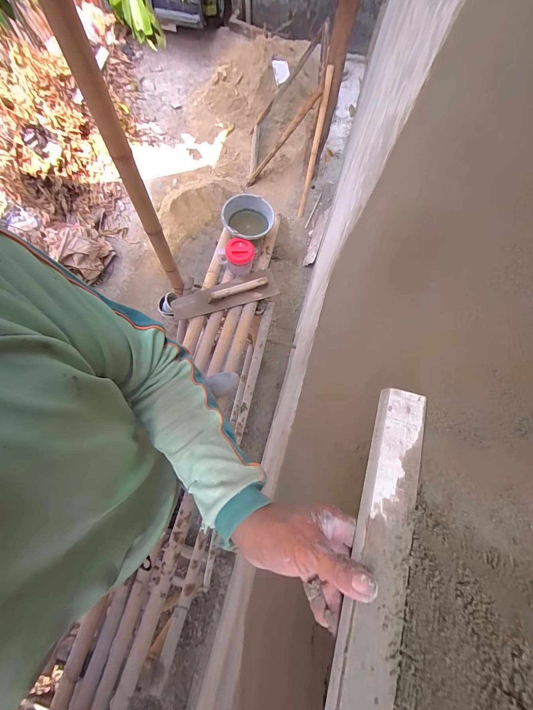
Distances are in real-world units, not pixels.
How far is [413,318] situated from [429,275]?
0.867 feet

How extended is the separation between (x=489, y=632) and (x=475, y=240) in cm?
143.8

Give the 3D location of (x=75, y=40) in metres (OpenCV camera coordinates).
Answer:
(-0.378, -0.623, 0.591)

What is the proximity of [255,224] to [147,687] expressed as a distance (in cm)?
205.1

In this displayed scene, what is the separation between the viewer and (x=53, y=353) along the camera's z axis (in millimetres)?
206

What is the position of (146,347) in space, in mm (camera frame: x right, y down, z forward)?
(-133, -9, 332)

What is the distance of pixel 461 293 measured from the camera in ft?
4.66

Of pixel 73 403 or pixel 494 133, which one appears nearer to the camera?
pixel 73 403

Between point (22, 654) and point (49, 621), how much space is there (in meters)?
0.02

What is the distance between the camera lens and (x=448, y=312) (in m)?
1.51

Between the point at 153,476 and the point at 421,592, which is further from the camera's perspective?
the point at 153,476

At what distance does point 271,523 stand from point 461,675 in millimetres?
157

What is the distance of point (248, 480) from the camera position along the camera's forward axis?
30.5 cm

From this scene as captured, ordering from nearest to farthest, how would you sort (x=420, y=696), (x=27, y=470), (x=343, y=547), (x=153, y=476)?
1. (x=27, y=470)
2. (x=420, y=696)
3. (x=343, y=547)
4. (x=153, y=476)

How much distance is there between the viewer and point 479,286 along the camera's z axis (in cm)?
135.1

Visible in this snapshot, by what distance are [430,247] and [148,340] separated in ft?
4.69

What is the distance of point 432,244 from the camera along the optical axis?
4.397 ft

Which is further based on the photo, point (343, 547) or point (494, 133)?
point (494, 133)

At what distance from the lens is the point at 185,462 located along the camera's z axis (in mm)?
325

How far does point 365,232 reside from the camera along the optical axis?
1475 millimetres

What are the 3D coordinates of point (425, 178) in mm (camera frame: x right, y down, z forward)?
(598, -662, 1121)

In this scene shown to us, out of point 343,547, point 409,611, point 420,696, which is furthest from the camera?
point 343,547

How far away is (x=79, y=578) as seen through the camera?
257 mm
